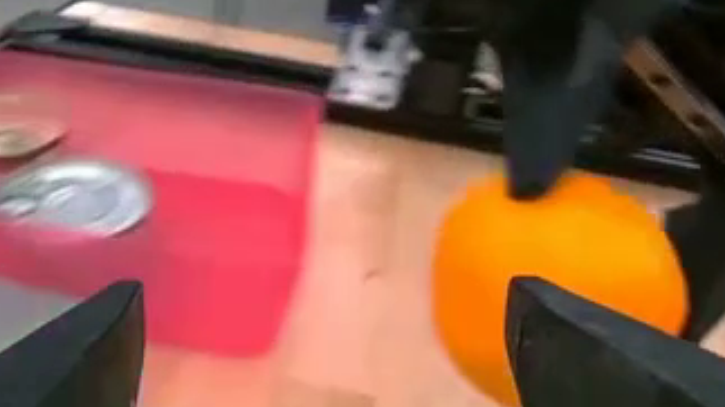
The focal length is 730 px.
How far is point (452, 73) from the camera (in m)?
0.561
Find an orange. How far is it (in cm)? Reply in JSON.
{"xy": [577, 237], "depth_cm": 19.2}
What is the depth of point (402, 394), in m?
0.347
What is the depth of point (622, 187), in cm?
54.1
